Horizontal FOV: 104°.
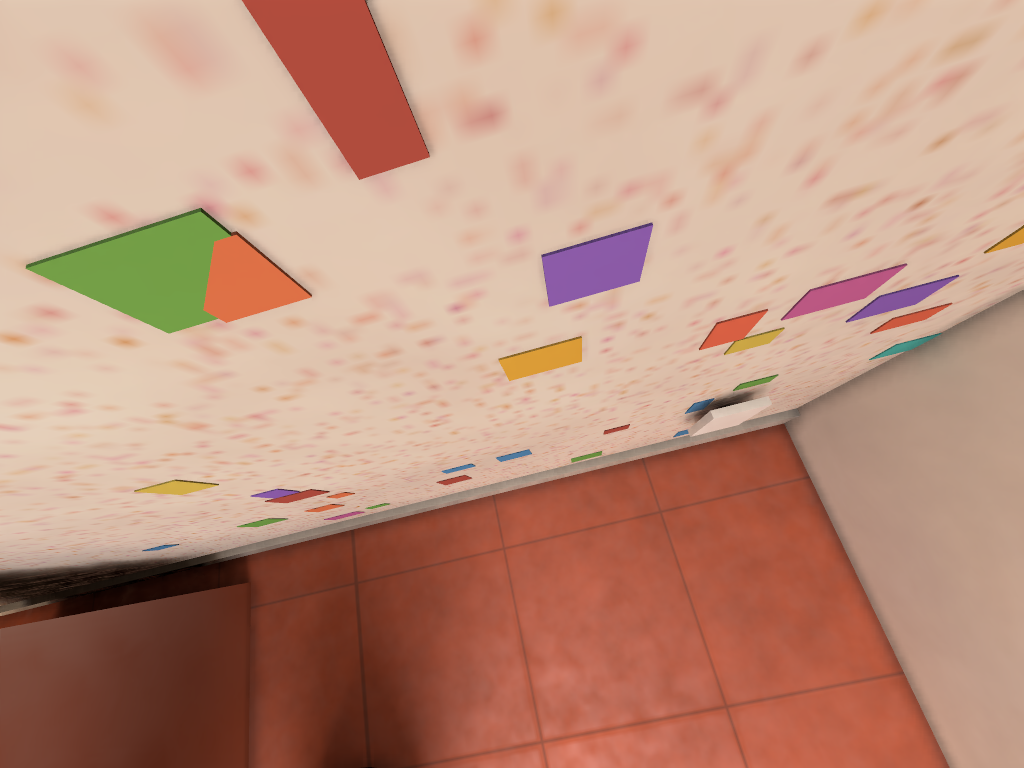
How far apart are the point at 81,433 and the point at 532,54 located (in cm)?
41.6

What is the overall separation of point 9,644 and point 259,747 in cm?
67.1

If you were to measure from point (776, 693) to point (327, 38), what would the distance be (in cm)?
133.9

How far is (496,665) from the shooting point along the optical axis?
3.414ft

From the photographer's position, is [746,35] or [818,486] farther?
[818,486]

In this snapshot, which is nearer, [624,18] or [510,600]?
[624,18]

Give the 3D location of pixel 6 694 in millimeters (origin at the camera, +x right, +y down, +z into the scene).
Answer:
(-864, 531, 680)

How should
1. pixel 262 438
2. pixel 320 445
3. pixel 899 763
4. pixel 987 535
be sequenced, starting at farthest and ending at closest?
pixel 899 763 > pixel 987 535 > pixel 320 445 > pixel 262 438

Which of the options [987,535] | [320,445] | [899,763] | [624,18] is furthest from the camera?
[899,763]

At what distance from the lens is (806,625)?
3.153ft

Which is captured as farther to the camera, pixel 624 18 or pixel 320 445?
pixel 320 445

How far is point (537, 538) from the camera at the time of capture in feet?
3.688

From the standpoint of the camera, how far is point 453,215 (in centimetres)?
19.1

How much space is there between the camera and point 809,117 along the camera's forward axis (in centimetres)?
18.3

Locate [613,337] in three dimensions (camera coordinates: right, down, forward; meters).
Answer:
(0.093, -0.043, 0.365)

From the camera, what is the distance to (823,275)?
34.1cm

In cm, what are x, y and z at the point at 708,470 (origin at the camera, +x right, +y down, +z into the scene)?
(54.7, 24.1, 110.8)

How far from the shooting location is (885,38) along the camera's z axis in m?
0.156

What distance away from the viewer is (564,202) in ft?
0.653

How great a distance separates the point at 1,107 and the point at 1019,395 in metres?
0.944

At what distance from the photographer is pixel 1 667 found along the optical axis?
68.3 cm

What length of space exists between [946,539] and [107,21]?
3.706 feet

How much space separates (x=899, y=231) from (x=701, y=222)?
0.623 feet
